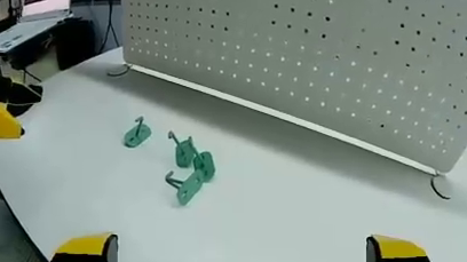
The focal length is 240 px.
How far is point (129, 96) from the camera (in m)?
0.416
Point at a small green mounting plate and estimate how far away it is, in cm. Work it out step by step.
Pixel: (203, 161)
Endpoints: (200, 153), (209, 180)
Size in pixels = sqrt((209 - 200)**2 + (180 - 153)**2) = 28 px
Actual size ~ 3.4 cm
Distance = focal length * actual size / size in pixels = 240 * 3.4 / 28 = 29.1 cm
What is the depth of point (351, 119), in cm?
35.1
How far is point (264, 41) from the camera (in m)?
0.354
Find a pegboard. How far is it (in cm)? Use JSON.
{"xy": [319, 5], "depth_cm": 29.0}
